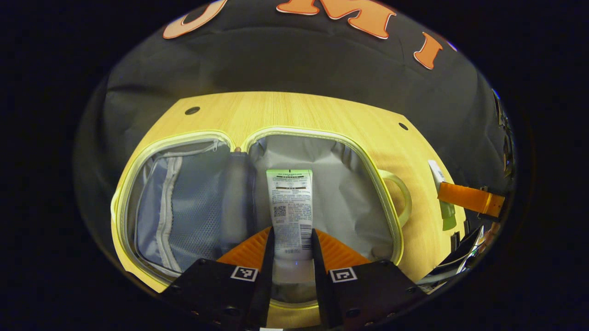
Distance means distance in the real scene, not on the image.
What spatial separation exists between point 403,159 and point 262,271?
480 mm

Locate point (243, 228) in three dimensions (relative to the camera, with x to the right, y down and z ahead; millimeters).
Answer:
(-54, 74, 139)

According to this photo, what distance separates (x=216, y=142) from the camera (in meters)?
0.224

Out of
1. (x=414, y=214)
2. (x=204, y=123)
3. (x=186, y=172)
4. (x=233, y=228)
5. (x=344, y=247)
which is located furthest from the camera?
(x=204, y=123)

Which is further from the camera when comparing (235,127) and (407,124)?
(407,124)

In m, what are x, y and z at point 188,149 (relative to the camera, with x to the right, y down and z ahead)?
(-0.191, -0.038, 0.215)

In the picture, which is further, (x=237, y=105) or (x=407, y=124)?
(x=407, y=124)

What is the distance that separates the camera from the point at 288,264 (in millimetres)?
110

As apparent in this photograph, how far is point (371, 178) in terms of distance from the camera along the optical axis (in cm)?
22.6

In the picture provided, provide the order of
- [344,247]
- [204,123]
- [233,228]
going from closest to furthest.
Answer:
[344,247]
[233,228]
[204,123]

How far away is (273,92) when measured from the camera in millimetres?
485

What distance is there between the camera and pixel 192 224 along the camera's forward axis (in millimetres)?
144

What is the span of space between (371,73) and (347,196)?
545 mm

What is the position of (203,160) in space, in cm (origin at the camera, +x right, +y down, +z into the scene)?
(-14.9, -1.4, 21.0)

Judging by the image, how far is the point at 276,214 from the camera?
136 mm

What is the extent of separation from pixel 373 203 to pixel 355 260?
0.159 m

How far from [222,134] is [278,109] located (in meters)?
0.254

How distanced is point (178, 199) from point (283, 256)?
0.170 meters

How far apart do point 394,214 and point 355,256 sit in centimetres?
13.9

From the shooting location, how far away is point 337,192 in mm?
239

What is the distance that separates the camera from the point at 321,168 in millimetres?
266

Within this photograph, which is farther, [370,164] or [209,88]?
[209,88]

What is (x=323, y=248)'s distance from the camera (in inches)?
3.91
